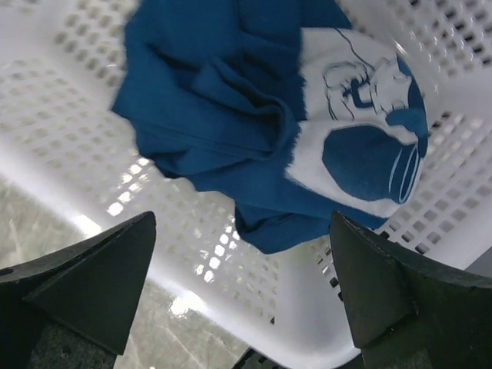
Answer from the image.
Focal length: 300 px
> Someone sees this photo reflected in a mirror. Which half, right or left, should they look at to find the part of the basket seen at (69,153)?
right
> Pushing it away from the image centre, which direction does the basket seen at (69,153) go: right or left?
left
